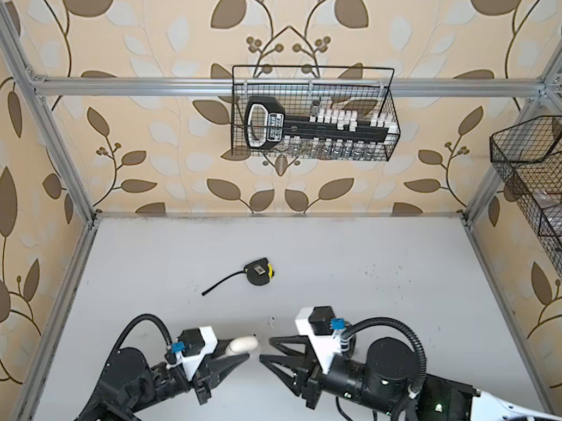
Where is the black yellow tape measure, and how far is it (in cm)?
(259, 272), 105.1 cm
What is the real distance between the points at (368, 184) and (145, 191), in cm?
66.0
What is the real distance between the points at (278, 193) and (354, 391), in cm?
75.4
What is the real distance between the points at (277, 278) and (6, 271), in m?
0.636
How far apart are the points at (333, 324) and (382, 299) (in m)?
0.563
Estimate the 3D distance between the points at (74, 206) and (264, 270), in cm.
61.7
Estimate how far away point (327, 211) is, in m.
1.251
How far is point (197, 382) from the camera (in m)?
0.607
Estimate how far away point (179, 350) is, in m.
0.574
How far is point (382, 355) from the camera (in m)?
0.489
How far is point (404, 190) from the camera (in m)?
1.190
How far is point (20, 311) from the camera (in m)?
0.932
